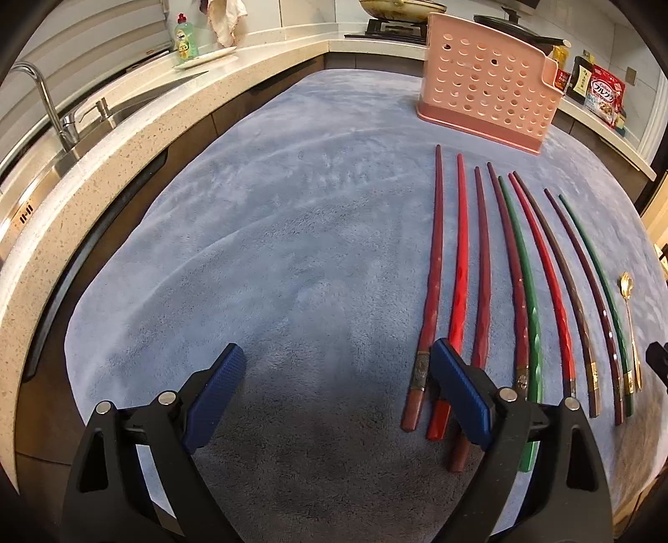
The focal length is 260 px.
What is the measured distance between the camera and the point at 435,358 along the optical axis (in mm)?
109

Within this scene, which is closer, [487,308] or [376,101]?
[487,308]

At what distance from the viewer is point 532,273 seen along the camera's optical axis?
14.3cm

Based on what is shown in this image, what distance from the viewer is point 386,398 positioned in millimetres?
107

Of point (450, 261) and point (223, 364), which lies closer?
point (223, 364)

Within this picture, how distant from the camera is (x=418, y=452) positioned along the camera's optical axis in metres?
0.09

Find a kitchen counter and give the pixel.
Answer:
(104, 158)

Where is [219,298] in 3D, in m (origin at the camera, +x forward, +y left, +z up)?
(0.136, 0.066, -0.016)

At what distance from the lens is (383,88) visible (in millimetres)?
335

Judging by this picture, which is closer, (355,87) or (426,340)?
(426,340)

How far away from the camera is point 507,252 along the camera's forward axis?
0.498ft

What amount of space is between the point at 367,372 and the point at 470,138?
0.931 ft

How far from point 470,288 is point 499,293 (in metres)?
0.02

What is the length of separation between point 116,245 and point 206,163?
0.13 metres

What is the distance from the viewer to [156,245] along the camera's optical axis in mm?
158

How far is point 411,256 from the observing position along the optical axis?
0.15 metres

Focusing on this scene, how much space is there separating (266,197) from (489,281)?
0.16 metres

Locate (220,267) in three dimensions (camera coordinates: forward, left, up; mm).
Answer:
(147, 70, 2)
